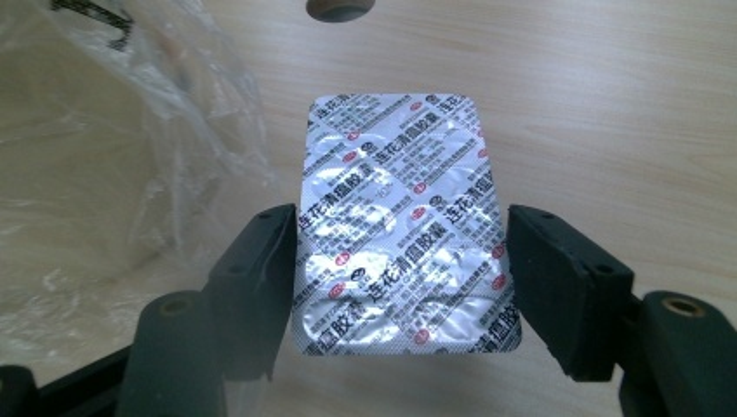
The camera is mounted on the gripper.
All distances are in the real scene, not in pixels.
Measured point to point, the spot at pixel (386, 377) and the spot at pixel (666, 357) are 4.1 inches apart.
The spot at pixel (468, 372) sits 5.4 inches from the camera.
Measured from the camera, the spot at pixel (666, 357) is 2.1 inches away.
